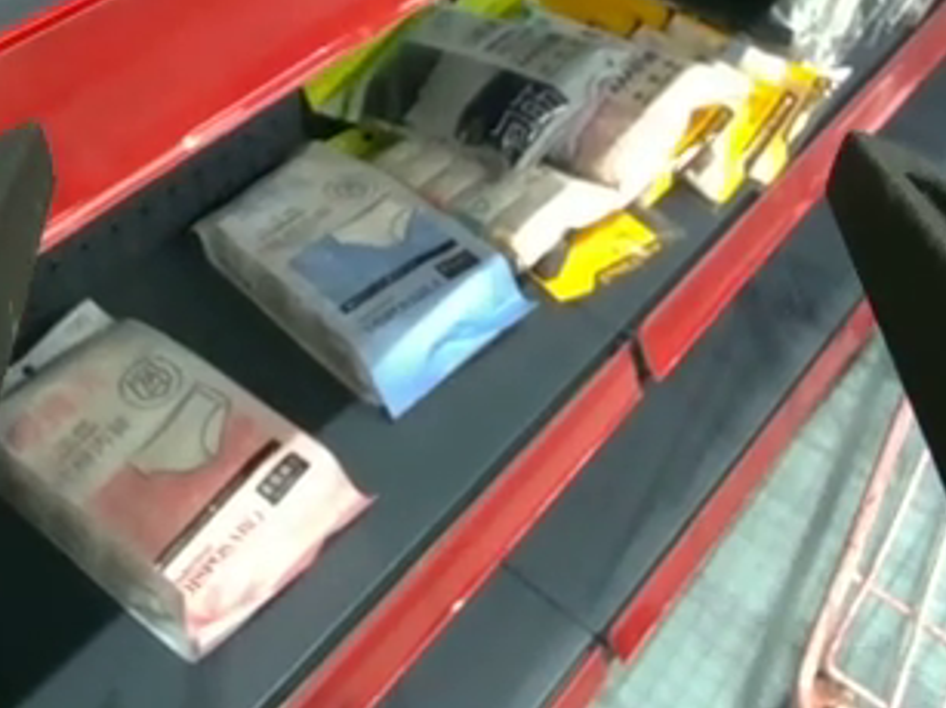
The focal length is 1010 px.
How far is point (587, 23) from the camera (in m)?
0.810
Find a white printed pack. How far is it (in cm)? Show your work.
Position in the image: (183, 494)
Edges: (76, 562), (234, 386)
Size in the image = sqrt((234 - 76)^2 + (562 - 386)^2) = 237 px
Actual size ≈ 12.6 cm
Distance = focal length * actual size / size in the image = 1010 * 12.6 / 237 = 53.7 cm
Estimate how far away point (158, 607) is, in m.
0.516
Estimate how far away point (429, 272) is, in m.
0.635
